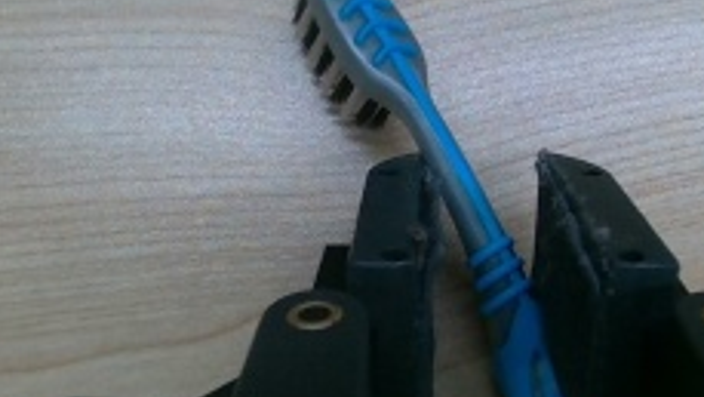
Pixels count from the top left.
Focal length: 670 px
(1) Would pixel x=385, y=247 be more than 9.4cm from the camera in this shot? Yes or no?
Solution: no
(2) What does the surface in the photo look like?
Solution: It is a pale surface with a wood-grain pattern.
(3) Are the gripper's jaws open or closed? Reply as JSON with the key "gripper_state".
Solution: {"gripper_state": "open"}
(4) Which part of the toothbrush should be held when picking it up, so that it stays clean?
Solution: Hold it by the handle and avoid touching the bristles.
